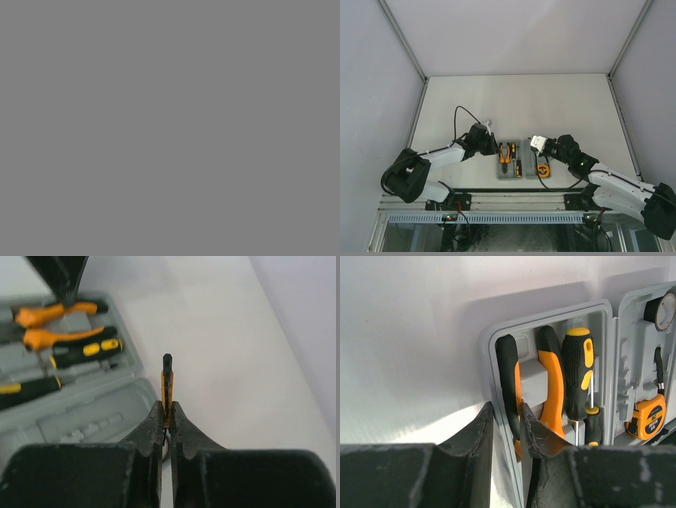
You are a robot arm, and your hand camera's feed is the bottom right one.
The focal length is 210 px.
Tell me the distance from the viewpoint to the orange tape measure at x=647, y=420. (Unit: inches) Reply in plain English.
The estimated depth of the orange tape measure at x=647, y=420 from the camera is 10.6 inches.

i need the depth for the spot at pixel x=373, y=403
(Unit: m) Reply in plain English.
The spot at pixel x=373, y=403 appears at a camera distance of 0.122 metres.

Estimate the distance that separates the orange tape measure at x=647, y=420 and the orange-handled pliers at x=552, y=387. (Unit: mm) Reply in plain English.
Taking depth into account, the orange tape measure at x=647, y=420 and the orange-handled pliers at x=552, y=387 are 189 millimetres apart.

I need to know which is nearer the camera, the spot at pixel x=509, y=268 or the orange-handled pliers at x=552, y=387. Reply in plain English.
Of the spot at pixel x=509, y=268 and the orange-handled pliers at x=552, y=387, the camera is closer to the spot at pixel x=509, y=268.

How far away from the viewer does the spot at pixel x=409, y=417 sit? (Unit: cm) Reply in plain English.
The spot at pixel x=409, y=417 sits 13.4 centimetres from the camera.

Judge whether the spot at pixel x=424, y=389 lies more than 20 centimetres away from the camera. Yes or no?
No

